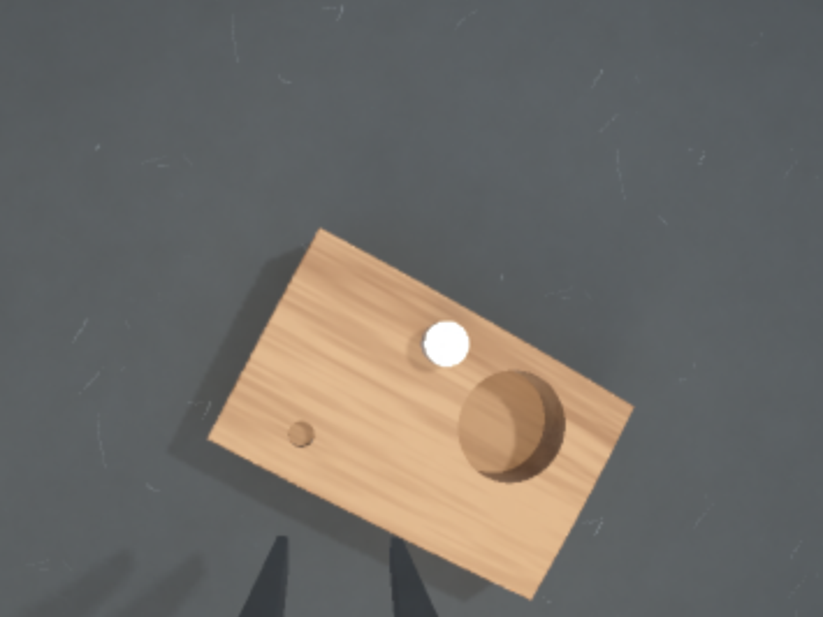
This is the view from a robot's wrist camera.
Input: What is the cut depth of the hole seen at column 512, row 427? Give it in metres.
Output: 0.023
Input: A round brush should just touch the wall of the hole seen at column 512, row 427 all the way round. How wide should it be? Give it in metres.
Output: 0.041
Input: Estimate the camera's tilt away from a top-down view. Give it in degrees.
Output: 10
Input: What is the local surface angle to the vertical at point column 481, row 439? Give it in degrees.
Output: 90
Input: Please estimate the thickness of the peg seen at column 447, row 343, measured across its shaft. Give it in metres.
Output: 0.015
